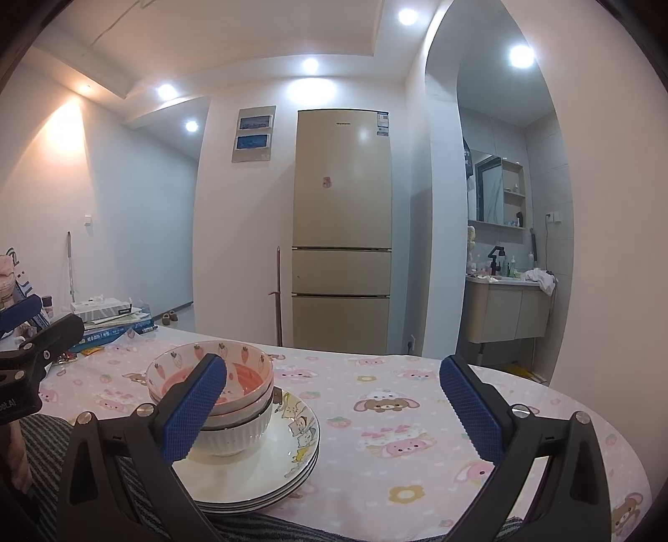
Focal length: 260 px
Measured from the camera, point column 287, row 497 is 173 mm away.
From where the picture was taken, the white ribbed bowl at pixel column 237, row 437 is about 170 mm away.
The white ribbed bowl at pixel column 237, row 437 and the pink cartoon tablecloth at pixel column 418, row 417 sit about 253 mm from each other.
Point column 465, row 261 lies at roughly 1394 mm from the camera.
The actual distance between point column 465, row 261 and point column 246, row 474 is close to 1521 mm.
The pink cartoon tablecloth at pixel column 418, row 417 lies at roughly 313 mm from the camera.
